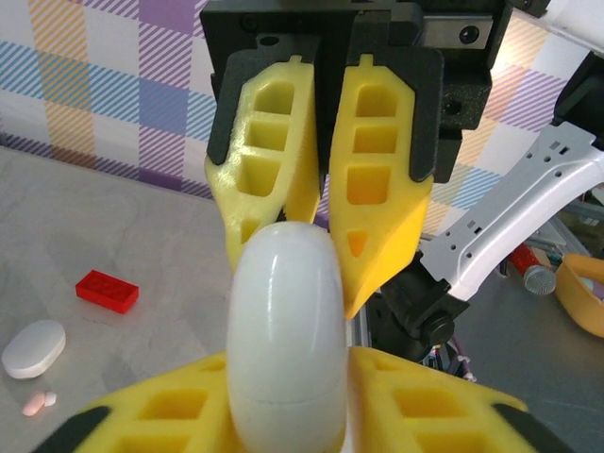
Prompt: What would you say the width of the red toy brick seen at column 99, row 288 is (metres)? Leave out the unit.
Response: 0.035

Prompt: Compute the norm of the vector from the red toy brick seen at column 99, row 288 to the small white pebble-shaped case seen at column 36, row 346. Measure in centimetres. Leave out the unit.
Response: 9.2

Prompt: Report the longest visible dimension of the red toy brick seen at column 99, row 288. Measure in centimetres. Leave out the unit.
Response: 6.7

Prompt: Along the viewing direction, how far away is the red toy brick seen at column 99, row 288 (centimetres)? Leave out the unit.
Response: 44.1

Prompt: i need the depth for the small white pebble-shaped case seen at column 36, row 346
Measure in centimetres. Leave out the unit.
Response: 36.4

